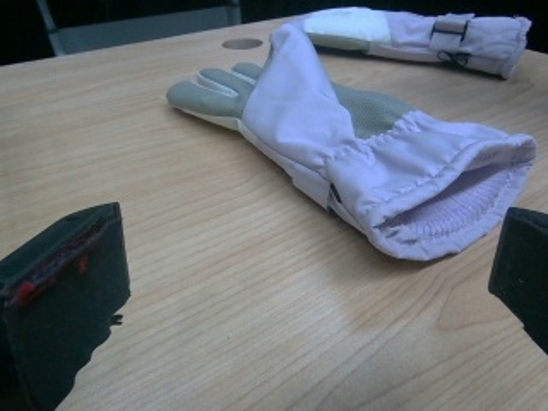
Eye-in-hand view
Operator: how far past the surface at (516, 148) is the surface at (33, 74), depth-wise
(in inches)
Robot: ~8.1 in
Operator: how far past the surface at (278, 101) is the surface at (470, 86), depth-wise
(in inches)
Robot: ~4.1 in
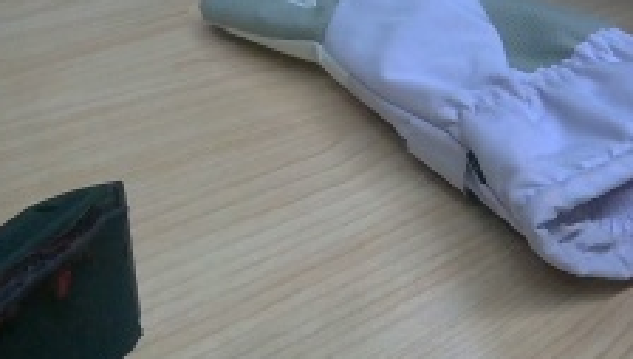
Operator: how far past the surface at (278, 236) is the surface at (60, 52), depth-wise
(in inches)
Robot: ~4.6 in
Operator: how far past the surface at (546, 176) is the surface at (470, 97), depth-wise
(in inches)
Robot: ~1.2 in
